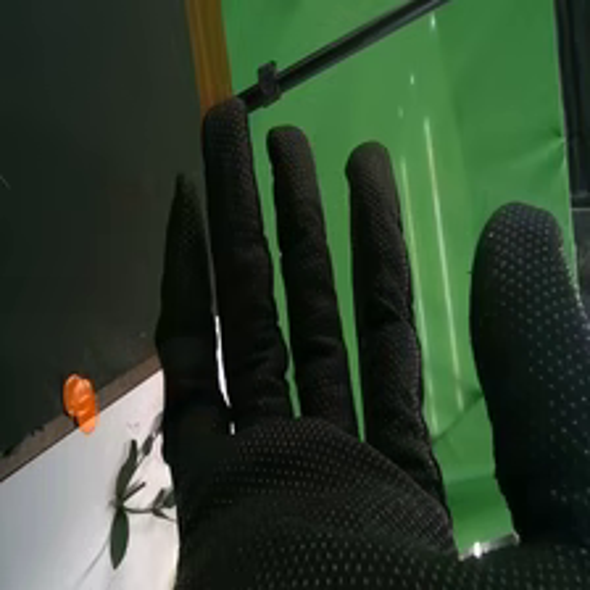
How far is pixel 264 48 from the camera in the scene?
4.265ft

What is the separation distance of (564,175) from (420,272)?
59.2 cm

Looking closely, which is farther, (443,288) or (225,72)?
(443,288)

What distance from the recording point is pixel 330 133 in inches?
50.74

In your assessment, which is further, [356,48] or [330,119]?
[330,119]

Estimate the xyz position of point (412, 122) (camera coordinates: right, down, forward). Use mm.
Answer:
(479, -401, 1241)

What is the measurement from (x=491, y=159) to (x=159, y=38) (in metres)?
1.299

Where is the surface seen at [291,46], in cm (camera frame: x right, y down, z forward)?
(-2.9, -60.2, 128.6)

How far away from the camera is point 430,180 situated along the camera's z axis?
4.080 ft

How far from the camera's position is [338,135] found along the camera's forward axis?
4.213 ft

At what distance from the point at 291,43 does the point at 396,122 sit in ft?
1.610

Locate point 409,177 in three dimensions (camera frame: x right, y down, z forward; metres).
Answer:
(0.473, -0.274, 1.256)

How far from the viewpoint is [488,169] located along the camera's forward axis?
1213 millimetres

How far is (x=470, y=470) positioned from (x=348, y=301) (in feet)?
2.166

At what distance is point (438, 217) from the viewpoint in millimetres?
1247

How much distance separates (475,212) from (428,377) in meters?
0.436

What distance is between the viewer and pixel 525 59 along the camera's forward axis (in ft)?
3.900

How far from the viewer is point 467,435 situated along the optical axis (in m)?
1.277

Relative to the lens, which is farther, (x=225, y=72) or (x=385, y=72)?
(x=385, y=72)

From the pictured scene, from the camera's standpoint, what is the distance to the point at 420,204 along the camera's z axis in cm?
125.6

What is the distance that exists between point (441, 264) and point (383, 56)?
1.803 feet
